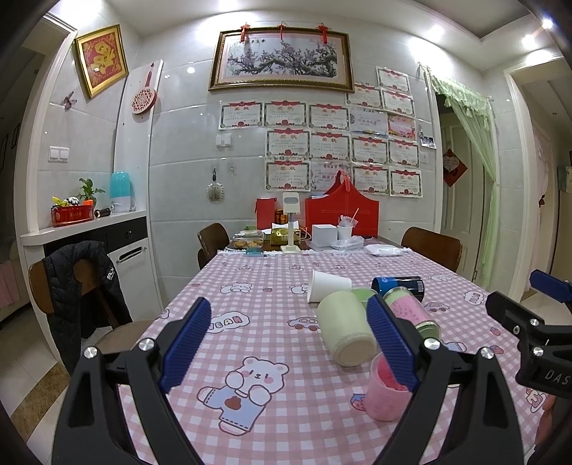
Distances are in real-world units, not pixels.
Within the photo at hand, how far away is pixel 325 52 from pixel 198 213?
1457mm

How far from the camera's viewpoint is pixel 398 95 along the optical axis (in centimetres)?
121.1

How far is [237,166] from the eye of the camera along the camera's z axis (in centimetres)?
129.4

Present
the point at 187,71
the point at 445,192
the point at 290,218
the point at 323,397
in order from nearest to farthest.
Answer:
the point at 323,397 → the point at 290,218 → the point at 187,71 → the point at 445,192

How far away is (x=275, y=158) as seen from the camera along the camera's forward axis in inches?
50.94

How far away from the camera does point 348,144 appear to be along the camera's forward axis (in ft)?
4.22

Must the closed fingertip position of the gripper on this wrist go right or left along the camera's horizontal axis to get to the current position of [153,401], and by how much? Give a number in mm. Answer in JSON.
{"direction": "left", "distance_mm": 39}

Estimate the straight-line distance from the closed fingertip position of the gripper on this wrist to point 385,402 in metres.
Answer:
0.16

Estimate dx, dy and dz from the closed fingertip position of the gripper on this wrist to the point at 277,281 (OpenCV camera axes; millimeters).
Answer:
(-28, 76, 449)

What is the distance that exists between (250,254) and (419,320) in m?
0.63

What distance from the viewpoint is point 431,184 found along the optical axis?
1.36 meters

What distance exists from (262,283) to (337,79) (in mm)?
1401

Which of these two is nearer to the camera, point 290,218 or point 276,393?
point 276,393

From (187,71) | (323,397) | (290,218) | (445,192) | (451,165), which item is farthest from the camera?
(445,192)

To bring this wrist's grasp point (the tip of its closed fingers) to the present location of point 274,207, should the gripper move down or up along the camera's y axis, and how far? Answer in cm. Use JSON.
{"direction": "up", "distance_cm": 21.5}

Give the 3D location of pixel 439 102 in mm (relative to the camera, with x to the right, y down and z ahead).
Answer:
(1362, -1233, 1327)

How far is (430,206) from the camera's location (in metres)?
1.39

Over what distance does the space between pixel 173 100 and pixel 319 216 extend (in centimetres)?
130.1

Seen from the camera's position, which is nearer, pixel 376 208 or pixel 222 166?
pixel 376 208

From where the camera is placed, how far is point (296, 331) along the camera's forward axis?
362 millimetres

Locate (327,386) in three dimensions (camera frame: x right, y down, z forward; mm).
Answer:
(51, 188, 234)

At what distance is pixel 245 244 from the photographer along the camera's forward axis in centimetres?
95.4

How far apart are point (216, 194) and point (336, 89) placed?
1.06 metres

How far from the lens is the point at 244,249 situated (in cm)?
89.8

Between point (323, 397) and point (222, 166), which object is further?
point (222, 166)

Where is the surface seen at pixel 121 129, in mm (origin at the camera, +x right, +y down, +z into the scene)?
(-1258, -831, 1142)

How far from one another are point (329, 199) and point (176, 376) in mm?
1147
